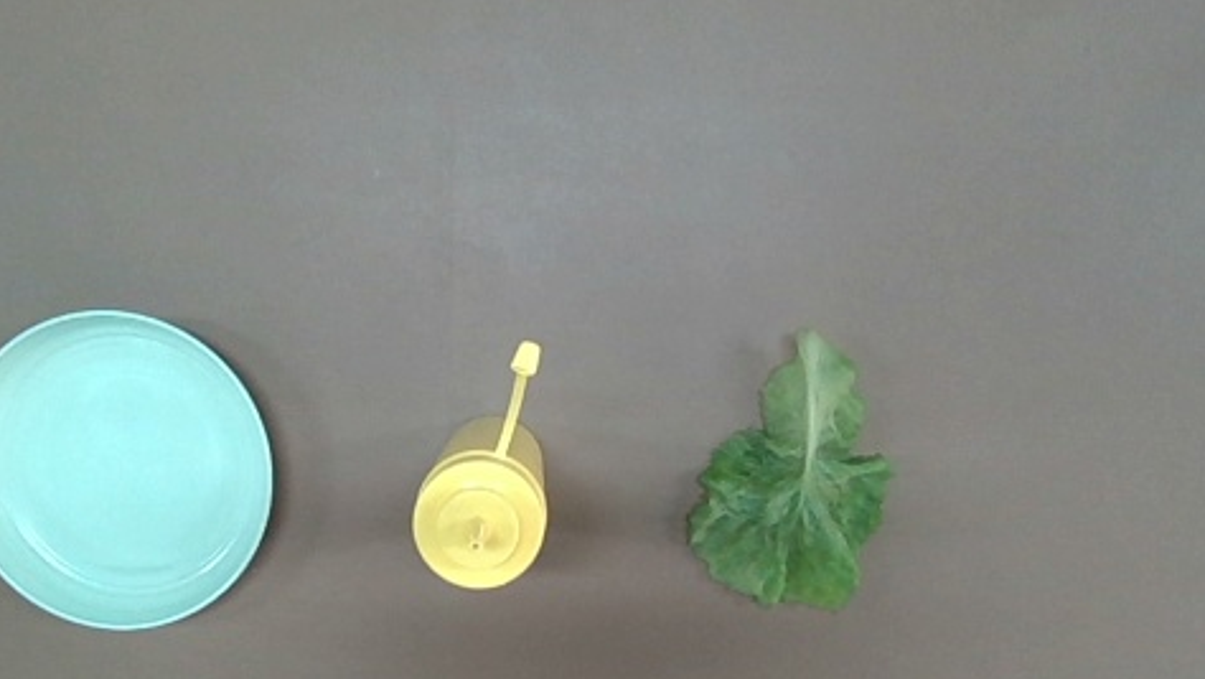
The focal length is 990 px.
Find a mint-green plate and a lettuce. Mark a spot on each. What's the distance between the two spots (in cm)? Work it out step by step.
Mint-green plate: at (113, 471), depth ≈ 61.7 cm
Lettuce: at (791, 504), depth ≈ 59.9 cm
Offset across the image ≈ 42.2 cm
Depth offset = 61.7 − 59.9 = 1.8 cm
Total distance = √(offset across the image² + depth offset²) = √(42.2² + 1.8²) = 42.2 cm
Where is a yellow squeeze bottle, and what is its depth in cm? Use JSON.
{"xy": [481, 502], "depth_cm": 44.8}
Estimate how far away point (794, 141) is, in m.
0.586
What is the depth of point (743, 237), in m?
0.595
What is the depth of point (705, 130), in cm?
58.6
